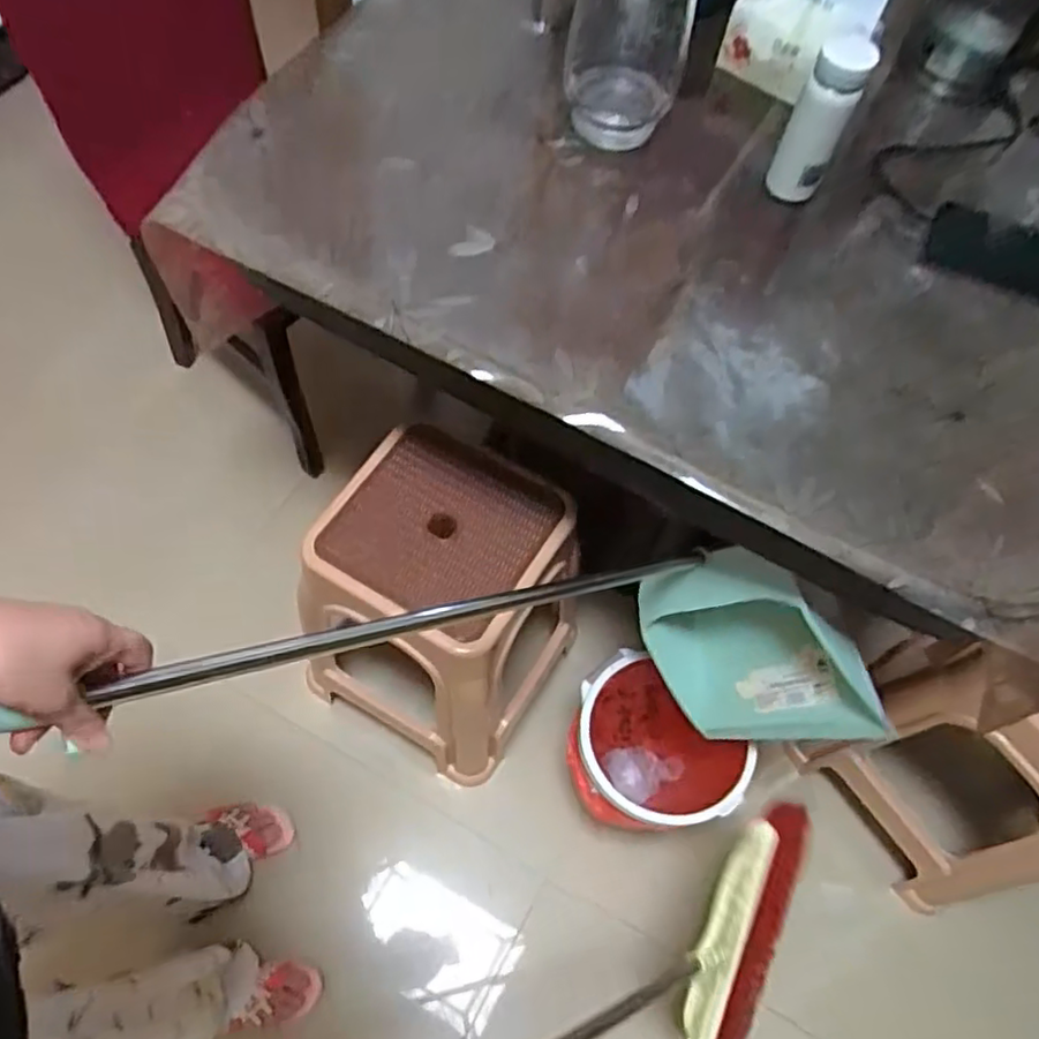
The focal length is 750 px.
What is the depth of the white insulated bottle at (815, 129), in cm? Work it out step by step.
Endpoints: (859, 33), (779, 202)
Real size: about 18.6 cm
Size in the image = sqrt((859 - 779)^2 + (202 - 33)^2) = 187 px
Distance from the camera = focal length * real size / size in the image = 750 * 18.6 / 187 = 74.6 cm
